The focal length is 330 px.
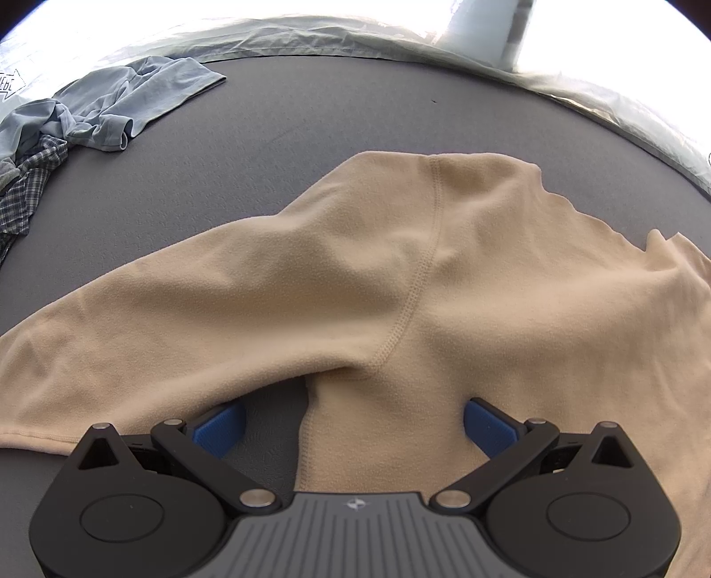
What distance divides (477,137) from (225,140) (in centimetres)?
20.2

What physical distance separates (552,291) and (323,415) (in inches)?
5.41

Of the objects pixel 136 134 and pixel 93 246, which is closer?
pixel 93 246

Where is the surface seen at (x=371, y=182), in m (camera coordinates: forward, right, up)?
(0.163, 0.009, 0.075)

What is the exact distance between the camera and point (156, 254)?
0.168 m

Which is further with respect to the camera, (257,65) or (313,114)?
(257,65)

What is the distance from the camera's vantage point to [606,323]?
14.6 centimetres

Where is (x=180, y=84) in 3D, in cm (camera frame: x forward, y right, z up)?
(25.3, -19.1, 26.2)

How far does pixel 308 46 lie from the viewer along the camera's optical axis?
0.894ft

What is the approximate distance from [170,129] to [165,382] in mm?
240

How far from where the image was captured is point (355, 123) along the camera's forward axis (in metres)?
0.225

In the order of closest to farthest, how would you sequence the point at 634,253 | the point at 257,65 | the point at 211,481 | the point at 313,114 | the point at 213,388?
1. the point at 211,481
2. the point at 213,388
3. the point at 634,253
4. the point at 313,114
5. the point at 257,65

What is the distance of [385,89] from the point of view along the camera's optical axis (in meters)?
0.246

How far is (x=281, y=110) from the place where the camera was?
234mm

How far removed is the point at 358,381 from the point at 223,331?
0.234 ft

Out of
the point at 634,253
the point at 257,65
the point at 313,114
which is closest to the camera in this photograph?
the point at 634,253

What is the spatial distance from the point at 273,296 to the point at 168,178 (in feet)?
0.509

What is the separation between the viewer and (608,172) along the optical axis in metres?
0.220

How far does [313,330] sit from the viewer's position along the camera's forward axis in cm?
14.8

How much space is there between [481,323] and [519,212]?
0.091 m

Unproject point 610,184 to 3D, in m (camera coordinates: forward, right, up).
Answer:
(0.214, 0.233, 0.127)

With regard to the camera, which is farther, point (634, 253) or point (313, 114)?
point (313, 114)

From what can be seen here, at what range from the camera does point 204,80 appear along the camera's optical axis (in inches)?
9.97
